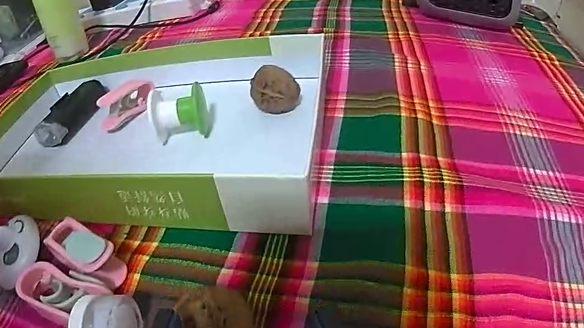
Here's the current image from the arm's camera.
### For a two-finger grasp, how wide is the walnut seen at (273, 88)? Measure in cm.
3 centimetres

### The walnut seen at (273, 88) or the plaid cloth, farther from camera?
The walnut

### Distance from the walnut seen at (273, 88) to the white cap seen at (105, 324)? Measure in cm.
16 centimetres

